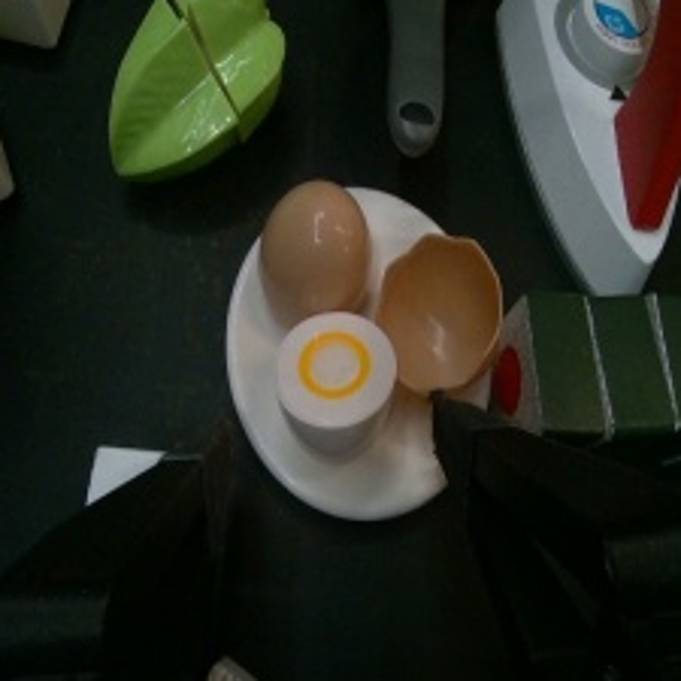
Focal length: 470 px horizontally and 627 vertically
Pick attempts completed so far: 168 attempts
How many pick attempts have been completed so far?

168 attempts

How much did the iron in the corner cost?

Can't tell from the photo.

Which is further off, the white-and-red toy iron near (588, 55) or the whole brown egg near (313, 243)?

The white-and-red toy iron.

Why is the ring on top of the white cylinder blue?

It's yellow-orange, not blue.

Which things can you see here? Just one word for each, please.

Plate, egg, eggshell, cylinder, iron, handle, box

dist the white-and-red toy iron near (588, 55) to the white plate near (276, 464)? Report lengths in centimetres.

18.8 cm.

